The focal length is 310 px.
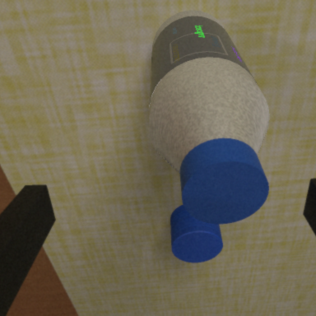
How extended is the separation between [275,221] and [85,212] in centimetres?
20.0

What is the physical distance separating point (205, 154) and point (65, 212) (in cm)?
24.7

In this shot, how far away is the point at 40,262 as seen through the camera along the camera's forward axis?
68.55 inches

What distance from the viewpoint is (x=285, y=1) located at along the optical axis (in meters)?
0.197

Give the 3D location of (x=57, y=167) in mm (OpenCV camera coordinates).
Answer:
(-89, 8, 282)

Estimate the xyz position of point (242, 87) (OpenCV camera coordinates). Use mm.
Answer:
(34, -28, 122)

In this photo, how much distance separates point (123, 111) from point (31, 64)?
7.1cm

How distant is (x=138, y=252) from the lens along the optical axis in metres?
0.359

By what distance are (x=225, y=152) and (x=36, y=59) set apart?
0.572 feet

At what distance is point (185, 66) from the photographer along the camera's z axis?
0.434 feet

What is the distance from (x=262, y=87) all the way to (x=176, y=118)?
13.9 cm

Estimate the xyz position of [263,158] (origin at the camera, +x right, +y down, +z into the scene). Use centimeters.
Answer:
(9.5, 0.0, 27.6)

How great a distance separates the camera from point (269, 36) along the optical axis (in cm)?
21.0

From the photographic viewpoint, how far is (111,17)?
20.5 cm

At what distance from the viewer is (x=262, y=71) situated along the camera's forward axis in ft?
0.741

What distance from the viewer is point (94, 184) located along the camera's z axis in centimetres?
29.5

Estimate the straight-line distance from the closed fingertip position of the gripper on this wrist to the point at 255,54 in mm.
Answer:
160

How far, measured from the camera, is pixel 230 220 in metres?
0.114

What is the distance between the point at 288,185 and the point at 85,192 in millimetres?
195
